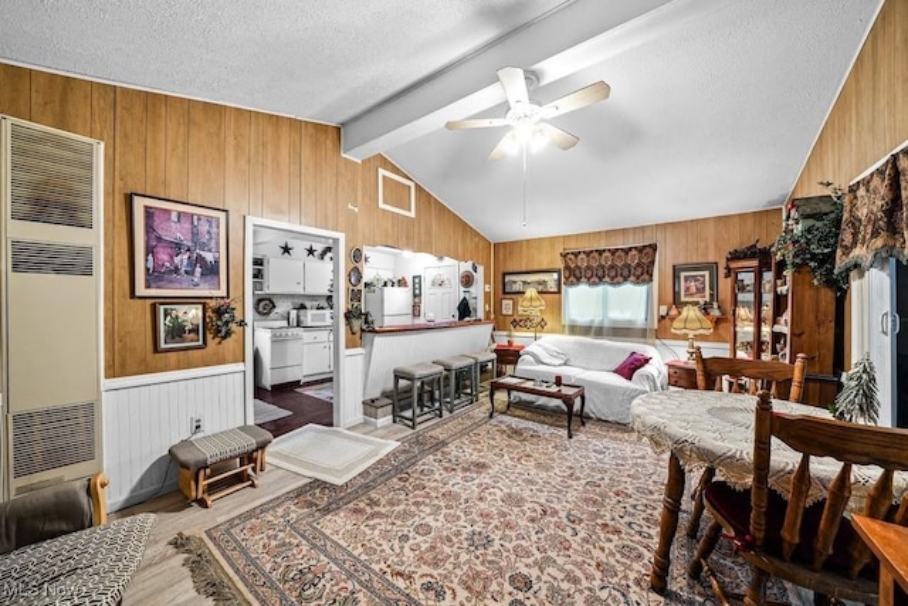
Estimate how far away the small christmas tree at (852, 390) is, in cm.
144.2
